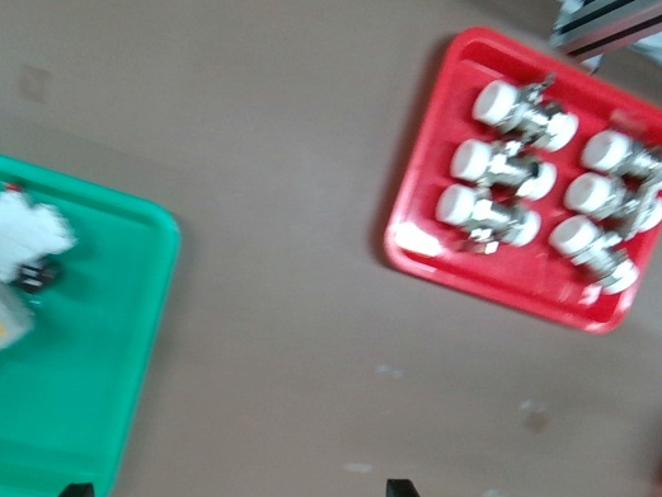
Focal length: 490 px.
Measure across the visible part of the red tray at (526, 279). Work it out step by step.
Real size ≈ 26.5 cm
Opposite edges: (498, 302), (578, 69)
Size in the image = √((578 − 498)² + (302 − 69)²) = 246 px
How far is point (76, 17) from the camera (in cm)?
45.2
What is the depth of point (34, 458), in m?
0.52
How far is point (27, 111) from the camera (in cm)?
46.0
